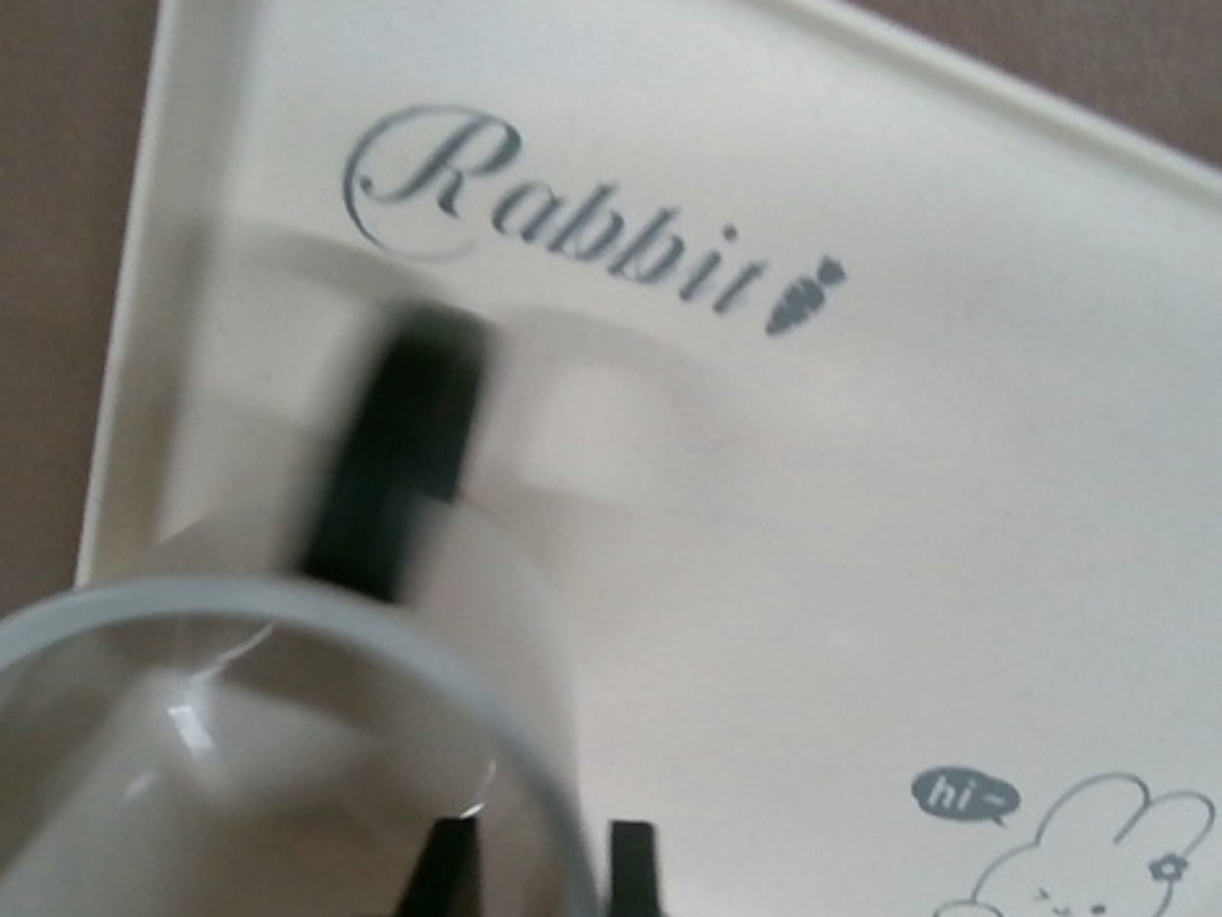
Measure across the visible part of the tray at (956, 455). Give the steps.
True size ~ 17.1 cm
Edges: (611, 816), (955, 55)
Size in pixels = sqrt((955 - 611)**2 + (816 - 55)**2) = 835 px
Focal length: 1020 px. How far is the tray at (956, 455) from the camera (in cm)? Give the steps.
Distance from the camera = focal length * true size / size in pixels = 1020 * 17.1 / 835 = 20.9 cm
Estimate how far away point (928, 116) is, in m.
0.165
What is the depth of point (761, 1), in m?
0.156
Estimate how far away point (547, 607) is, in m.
0.204
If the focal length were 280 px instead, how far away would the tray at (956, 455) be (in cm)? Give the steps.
Distance from the camera = focal length * true size / size in pixels = 280 * 17.1 / 835 = 5.7 cm
